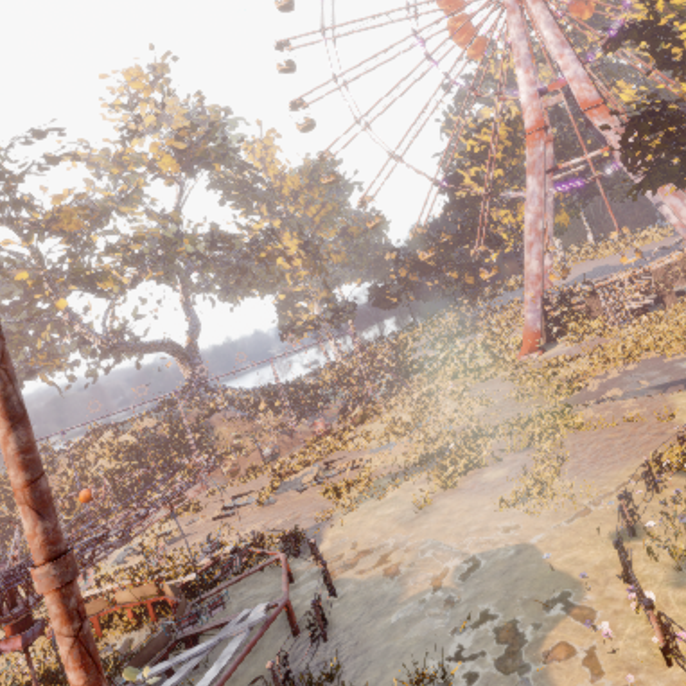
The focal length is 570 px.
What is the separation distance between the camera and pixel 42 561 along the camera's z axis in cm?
353

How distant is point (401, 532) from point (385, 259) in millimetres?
62923

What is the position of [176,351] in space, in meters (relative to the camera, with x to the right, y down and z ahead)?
(-13.63, 0.26, 51.65)

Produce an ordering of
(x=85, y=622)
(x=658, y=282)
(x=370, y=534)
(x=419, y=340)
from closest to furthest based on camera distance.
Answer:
(x=85, y=622) < (x=370, y=534) < (x=658, y=282) < (x=419, y=340)

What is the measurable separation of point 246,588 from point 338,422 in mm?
25095

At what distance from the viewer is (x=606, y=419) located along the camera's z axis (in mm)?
20611

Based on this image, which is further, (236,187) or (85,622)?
(236,187)

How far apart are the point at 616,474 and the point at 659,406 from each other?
5.49 m

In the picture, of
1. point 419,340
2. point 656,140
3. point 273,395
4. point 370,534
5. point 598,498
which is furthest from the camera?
point 419,340

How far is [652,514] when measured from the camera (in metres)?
13.0

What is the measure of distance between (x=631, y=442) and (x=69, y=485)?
37.7m

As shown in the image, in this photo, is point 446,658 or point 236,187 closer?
point 446,658

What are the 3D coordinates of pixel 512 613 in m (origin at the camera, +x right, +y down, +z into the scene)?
(3.46, 5.28, 11.88)

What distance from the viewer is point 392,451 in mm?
27788

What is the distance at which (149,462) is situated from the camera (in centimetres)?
4175

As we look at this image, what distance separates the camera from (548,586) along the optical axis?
12.2 metres

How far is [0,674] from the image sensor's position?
63.3 ft

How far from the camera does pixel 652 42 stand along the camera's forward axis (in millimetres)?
27104

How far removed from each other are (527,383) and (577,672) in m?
21.5

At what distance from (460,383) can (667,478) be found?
2256 cm

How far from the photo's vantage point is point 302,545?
67.1ft

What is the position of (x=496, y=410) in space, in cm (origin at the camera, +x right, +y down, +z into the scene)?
(749, 311, 2747)

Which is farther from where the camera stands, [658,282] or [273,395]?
[273,395]
